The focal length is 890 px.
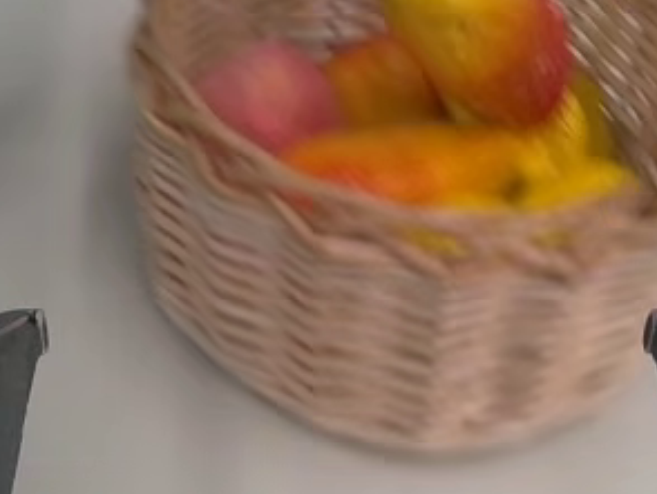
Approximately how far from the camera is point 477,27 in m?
0.282

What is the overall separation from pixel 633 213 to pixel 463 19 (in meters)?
0.093

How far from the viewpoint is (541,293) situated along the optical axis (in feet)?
0.717

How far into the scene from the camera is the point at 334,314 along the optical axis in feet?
0.783

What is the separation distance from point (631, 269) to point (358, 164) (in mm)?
94

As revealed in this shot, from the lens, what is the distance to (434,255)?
8.33 inches

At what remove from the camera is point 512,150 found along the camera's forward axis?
1.019ft

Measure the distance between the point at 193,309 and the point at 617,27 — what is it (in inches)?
7.74

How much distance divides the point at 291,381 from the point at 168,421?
0.142 ft

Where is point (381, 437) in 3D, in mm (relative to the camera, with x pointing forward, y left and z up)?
(262, -15, -56)

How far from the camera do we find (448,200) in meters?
0.287

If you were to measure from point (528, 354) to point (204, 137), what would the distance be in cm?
10.1

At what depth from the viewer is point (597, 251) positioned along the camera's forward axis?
0.708ft

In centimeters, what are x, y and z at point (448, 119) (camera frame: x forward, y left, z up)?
(32.8, -4.4, 4.7)

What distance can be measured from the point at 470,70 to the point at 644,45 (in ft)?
0.273

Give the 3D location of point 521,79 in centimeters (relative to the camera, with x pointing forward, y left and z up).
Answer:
(30.0, -6.5, 5.6)

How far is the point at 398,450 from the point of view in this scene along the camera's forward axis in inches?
10.74

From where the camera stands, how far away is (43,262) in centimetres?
32.3
